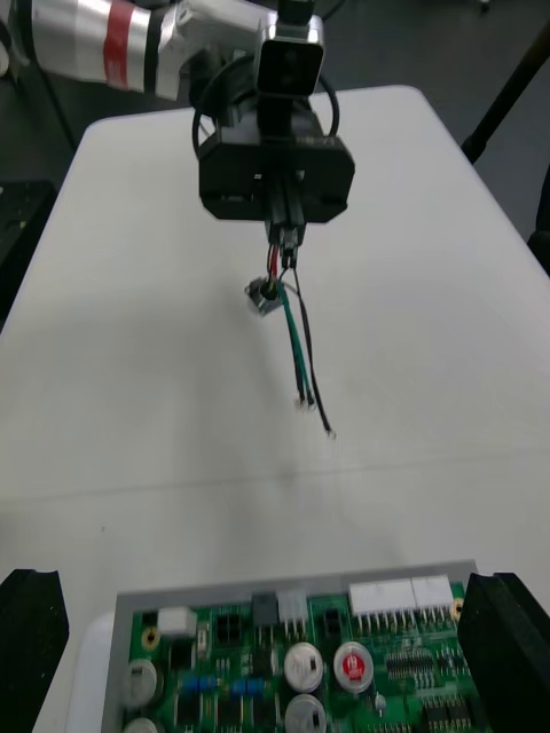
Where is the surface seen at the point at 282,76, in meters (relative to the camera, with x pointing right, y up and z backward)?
(0.009, 0.193, -0.295)

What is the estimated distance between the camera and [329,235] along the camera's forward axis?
2.181 feet

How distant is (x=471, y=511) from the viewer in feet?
1.293

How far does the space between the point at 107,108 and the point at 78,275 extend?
2.926 meters

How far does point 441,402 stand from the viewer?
468 mm

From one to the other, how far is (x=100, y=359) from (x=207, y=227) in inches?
11.11

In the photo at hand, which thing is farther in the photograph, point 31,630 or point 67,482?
point 67,482

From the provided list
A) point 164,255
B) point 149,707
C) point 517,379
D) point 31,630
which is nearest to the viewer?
point 31,630

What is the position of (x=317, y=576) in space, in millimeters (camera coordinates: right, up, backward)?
(26, -110, -236)

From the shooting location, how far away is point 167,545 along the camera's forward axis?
1.294 ft

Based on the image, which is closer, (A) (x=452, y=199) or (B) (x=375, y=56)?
(A) (x=452, y=199)

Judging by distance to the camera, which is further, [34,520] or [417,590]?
[34,520]

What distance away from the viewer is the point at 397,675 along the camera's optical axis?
8.24 inches

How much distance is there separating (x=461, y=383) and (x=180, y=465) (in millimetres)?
307

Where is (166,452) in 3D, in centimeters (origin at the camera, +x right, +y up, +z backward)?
(-10.3, -8.6, -45.4)

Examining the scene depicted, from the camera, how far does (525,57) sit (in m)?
0.896

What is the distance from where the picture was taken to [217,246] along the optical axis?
26.33 inches

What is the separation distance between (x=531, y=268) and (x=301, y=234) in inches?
17.28

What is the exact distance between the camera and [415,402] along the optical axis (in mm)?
471

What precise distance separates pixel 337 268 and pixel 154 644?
0.504 meters

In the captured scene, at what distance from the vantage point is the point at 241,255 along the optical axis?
65.0 cm

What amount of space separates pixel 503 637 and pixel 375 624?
0.516 feet

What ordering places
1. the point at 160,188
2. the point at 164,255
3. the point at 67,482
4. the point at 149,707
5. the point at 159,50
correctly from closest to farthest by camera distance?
the point at 149,707 → the point at 159,50 → the point at 67,482 → the point at 164,255 → the point at 160,188
